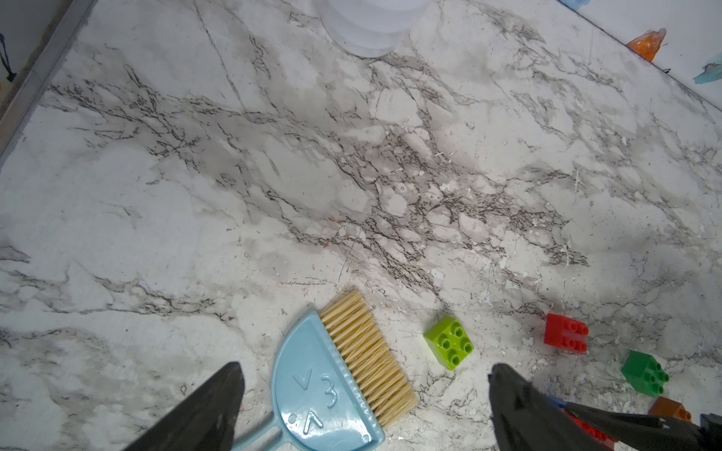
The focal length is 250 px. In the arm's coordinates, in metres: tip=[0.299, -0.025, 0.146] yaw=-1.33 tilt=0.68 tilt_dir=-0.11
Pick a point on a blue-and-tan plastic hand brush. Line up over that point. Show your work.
Blue-and-tan plastic hand brush: pixel (312, 386)
Where the gripper would land: (323, 318)
Offset right in the picture ≈ -0.008 m
Offset up in the picture ≈ -0.052 m
Picture right, in the arm's axes = (cos(yaw), sin(yaw)) = (cos(-1.33), sin(-1.33)) = (0.238, -0.971)
Picture up, in the arm's axes = (-sin(yaw), cos(yaw)) = (0.971, 0.238)
Move = offset right · picture right + offset up · picture up = -0.008 · (0.238, -0.971) + (-0.052) · (0.971, 0.238) = (-0.052, -0.005) m
Target = tip + move = (0.299, -0.025) + (-0.052, -0.005) = (0.247, -0.030) m
Distance to move = √((-0.052)² + (-0.005)²) = 0.052 m
Lined up before moving (within 0.02 m)? 0.052 ≥ 0.02, so no
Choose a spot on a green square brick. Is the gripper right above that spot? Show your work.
Green square brick: pixel (644, 373)
Where the gripper would land: (323, 318)
Offset right in the picture ≈ 0.364 m
Offset up in the picture ≈ -0.071 m
Picture right, in the arm's axes = (cos(yaw), sin(yaw)) = (cos(-1.33), sin(-1.33)) = (0.238, -0.971)
Picture up, in the arm's axes = (-sin(yaw), cos(yaw)) = (0.971, 0.238)
Move = offset right · picture right + offset up · picture up = 0.364 · (0.238, -0.971) + (-0.071) · (0.971, 0.238) = (0.018, -0.370) m
Target = tip + move = (0.299, -0.025) + (0.018, -0.370) = (0.317, -0.395) m
Distance to move = √(0.018² + (-0.370)²) = 0.370 m
Lined up (within 0.02 m)? 0.370 ≥ 0.02, so no
